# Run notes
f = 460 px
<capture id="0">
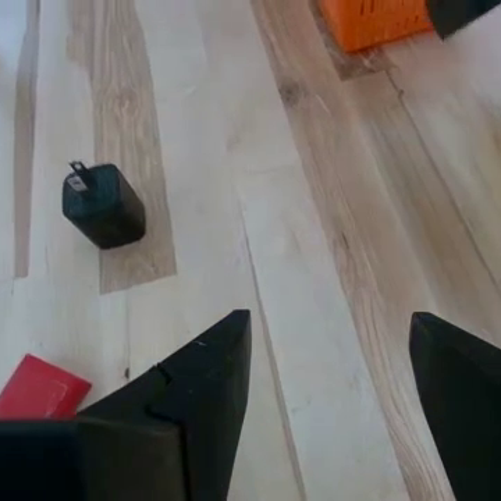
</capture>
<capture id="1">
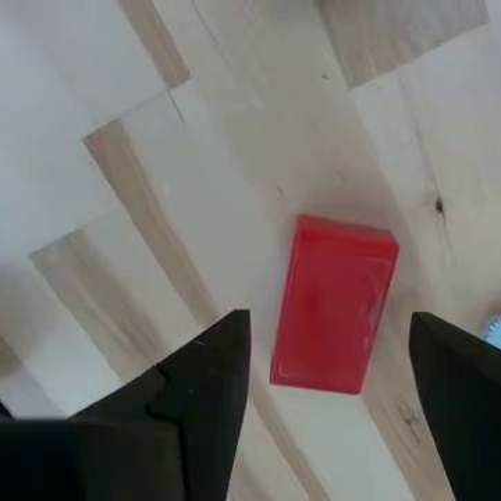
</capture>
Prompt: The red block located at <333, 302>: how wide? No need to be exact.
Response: 3 cm

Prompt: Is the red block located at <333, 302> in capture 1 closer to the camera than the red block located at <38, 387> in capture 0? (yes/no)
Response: yes

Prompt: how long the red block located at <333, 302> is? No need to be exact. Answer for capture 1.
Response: 6 cm

